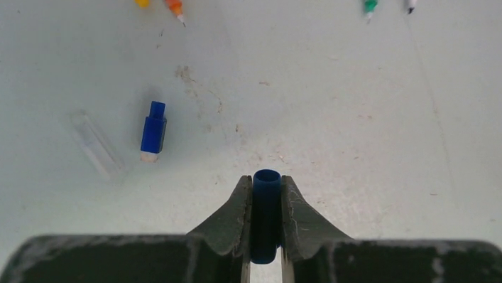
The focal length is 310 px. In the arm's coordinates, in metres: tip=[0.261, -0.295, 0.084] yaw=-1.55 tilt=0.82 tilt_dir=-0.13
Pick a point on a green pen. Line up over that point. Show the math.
Green pen: pixel (368, 1)
Spot straight below the gripper: (253, 162)
Offset right in the image ≈ 0.081 m
Offset up in the image ≈ 0.115 m
Image right, in the arm's axes = (cos(yaw), sin(yaw)) = (cos(-1.55), sin(-1.55)) = (0.021, -1.000)
Image up, in the arm's axes = (-sin(yaw), cos(yaw)) = (1.000, 0.021)
Move = offset right * image right + offset up * image up = 0.081 * (0.021, -1.000) + 0.115 * (1.000, 0.021) = (0.117, -0.079) m
Target = tip + move = (0.261, -0.295) + (0.117, -0.079) = (0.378, -0.374) m
Length of the move = sqrt(0.117^2 + (-0.079)^2) = 0.141 m
Already lined up (within 0.02 m)? 0.141 >= 0.02, so no
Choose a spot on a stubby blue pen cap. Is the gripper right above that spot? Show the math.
Stubby blue pen cap: pixel (153, 136)
Spot straight below the gripper: (253, 162)
Offset right in the image ≈ -0.067 m
Offset up in the image ≈ 0.019 m
Image right, in the arm's axes = (cos(yaw), sin(yaw)) = (cos(-1.55), sin(-1.55)) = (0.021, -1.000)
Image up, in the arm's axes = (-sin(yaw), cos(yaw)) = (1.000, 0.021)
Move = offset right * image right + offset up * image up = -0.067 * (0.021, -1.000) + 0.019 * (1.000, 0.021) = (0.018, 0.067) m
Target = tip + move = (0.261, -0.295) + (0.018, 0.067) = (0.279, -0.228) m
Length of the move = sqrt(0.018^2 + 0.067^2) = 0.069 m
Lined up (within 0.02 m)? 0.069 >= 0.02, so no
